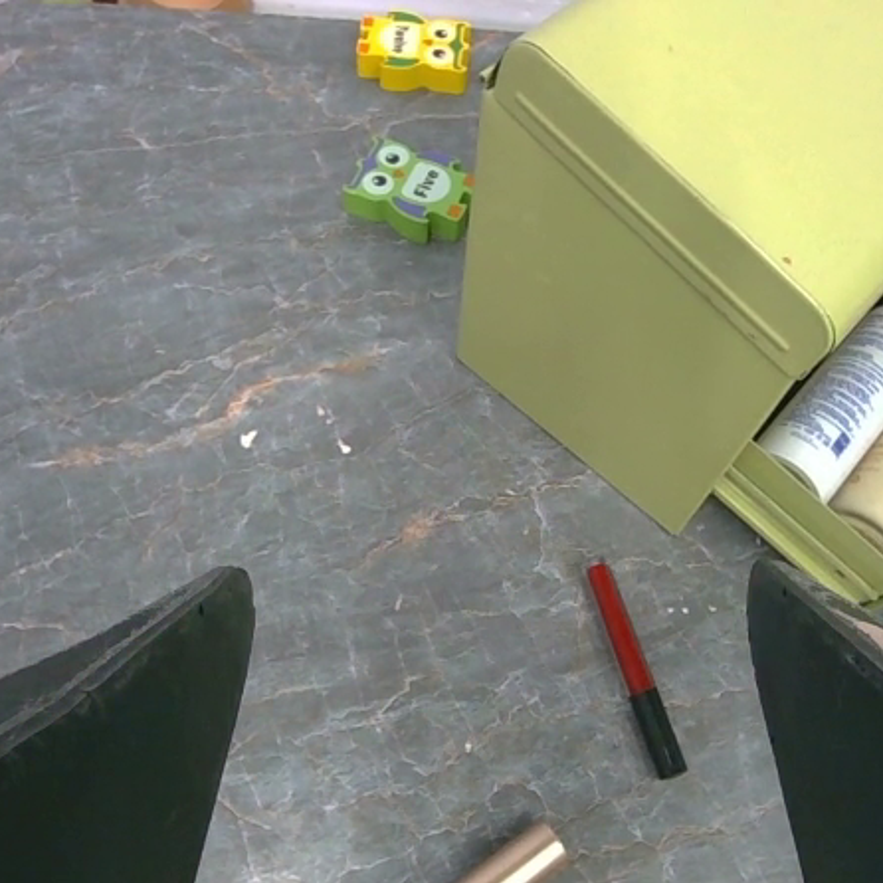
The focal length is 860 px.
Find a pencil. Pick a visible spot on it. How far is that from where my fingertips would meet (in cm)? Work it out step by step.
Where the fingertips would meet: at (496, 585), depth ≈ 14.9 cm
Pencil: at (634, 668), depth ≈ 38.5 cm
Forward = object depth - fingertip depth = 38.5 - 14.9 = 23.6 cm
Right of the fingertips ≈ 5.9 cm
Down from the fingertips ≈ 6.7 cm
Distance = sqrt(forward^2 + right^2 + down^2) = sqrt(23.6^2 + 5.9^2 + 6.7^2) = 25.2 cm
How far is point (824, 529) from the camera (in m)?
0.377
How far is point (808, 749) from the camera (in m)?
0.119
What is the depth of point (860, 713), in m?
0.102
